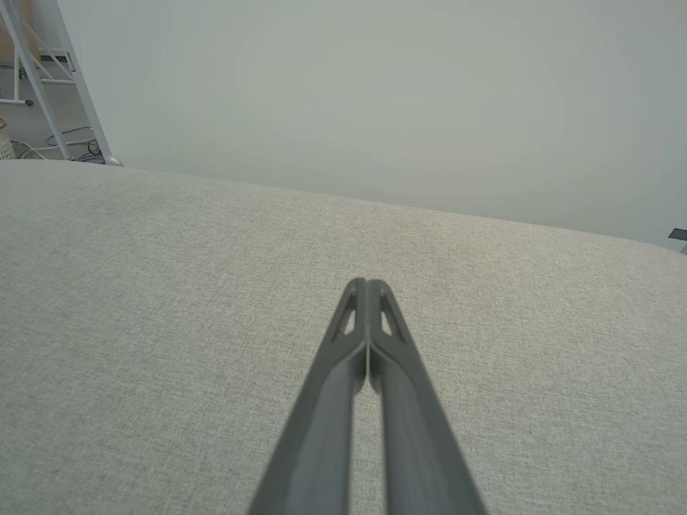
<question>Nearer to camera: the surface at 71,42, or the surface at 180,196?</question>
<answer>The surface at 180,196</answer>
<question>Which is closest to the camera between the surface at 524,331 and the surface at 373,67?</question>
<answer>The surface at 524,331</answer>
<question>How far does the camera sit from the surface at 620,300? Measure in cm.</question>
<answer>Around 31.7 cm</answer>
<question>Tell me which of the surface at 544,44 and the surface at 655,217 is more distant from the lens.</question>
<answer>The surface at 655,217</answer>
